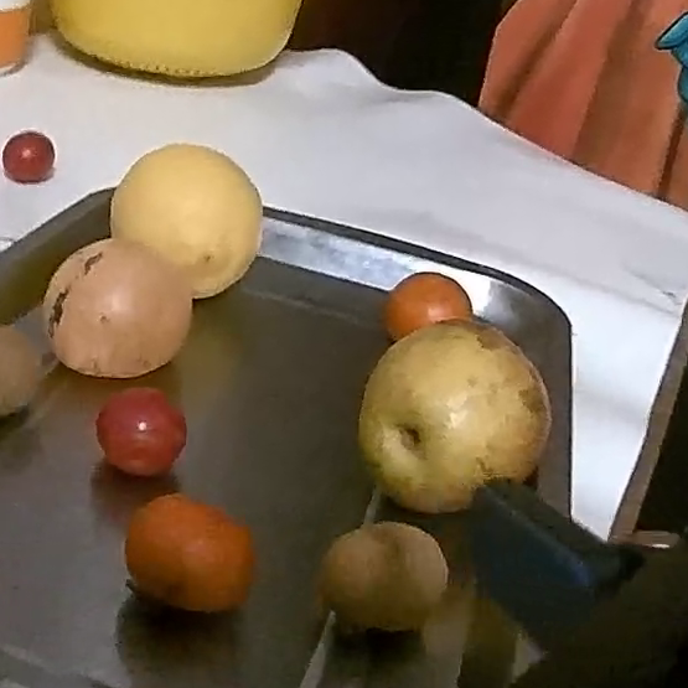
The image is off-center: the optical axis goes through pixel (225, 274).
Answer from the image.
position of the small brown kiwi wrt camera, x right, y down, z forward, units cm?
(3.7, 6.9, 19.7)

